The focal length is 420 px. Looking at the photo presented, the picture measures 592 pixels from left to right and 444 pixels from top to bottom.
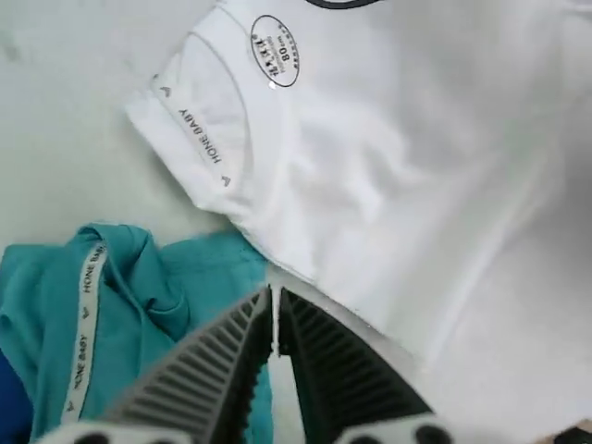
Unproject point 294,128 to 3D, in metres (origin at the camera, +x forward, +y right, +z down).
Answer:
(0.221, -0.002, -0.050)

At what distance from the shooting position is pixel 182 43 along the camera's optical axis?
0.225 metres

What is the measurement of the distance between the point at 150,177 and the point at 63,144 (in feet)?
0.191

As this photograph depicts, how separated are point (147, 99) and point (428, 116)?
15.2 cm

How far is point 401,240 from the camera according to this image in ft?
0.725

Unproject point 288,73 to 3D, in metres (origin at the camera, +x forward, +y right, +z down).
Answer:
(0.218, -0.005, -0.078)

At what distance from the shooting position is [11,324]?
0.211m

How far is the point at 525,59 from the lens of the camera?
0.639 feet

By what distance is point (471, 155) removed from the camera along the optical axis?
0.207 metres

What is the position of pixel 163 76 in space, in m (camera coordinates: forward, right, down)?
(0.231, -0.074, -0.080)

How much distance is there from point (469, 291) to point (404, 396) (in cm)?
14.9

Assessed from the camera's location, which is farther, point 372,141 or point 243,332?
point 372,141

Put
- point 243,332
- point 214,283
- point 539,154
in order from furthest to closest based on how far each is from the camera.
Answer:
point 214,283 → point 539,154 → point 243,332

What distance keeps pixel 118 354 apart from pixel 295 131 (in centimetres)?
14.4

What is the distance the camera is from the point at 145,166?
0.794 ft

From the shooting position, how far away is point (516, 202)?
20.7 cm

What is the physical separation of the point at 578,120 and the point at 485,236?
0.222 ft

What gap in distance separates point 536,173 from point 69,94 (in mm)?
256

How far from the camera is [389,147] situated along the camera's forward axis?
21.5cm

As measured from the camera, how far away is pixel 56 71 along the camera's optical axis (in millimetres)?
243

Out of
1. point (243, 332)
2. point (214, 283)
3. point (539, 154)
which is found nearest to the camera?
point (243, 332)

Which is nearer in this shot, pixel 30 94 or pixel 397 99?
pixel 397 99

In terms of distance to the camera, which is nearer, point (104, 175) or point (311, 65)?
point (311, 65)
